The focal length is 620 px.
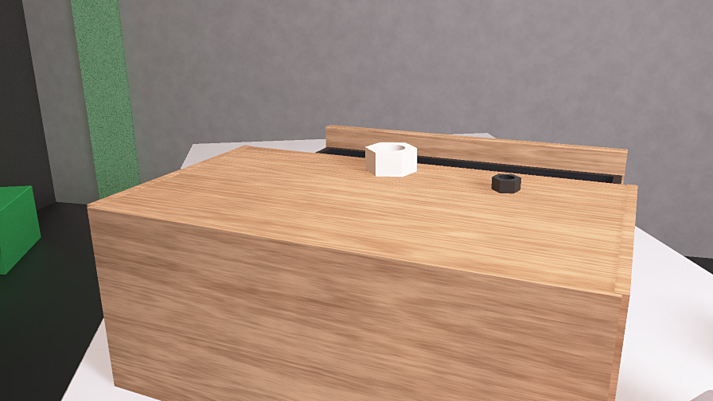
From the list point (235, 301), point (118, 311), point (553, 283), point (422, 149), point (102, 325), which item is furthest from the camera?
point (422, 149)

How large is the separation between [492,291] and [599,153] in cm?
36.9

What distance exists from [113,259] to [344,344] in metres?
0.189

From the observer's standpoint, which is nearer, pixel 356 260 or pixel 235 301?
pixel 356 260

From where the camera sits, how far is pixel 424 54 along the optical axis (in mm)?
2889

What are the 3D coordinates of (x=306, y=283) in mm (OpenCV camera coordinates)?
(-31, 52, 390)

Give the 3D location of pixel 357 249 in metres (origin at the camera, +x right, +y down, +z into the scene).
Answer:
(0.001, 0.029, 0.373)

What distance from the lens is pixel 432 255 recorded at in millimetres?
363

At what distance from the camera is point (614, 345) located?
0.320 m

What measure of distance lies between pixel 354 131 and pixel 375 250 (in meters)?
0.401

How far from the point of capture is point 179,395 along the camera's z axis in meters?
0.470

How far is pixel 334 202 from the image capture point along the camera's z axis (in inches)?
18.01

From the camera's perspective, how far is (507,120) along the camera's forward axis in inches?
113.55

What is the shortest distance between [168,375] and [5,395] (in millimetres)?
1772

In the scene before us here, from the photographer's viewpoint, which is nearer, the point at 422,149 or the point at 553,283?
the point at 553,283

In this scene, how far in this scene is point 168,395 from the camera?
0.475 metres

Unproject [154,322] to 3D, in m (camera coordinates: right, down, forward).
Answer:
(-0.149, 0.090, 0.458)

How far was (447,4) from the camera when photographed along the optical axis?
2795 millimetres

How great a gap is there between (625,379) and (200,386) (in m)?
0.335

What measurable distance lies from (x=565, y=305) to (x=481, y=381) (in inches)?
2.78

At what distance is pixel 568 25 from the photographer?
269.4cm

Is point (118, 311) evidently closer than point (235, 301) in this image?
No

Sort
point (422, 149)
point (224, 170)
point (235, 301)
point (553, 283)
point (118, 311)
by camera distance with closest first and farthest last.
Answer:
point (553, 283) → point (235, 301) → point (118, 311) → point (224, 170) → point (422, 149)
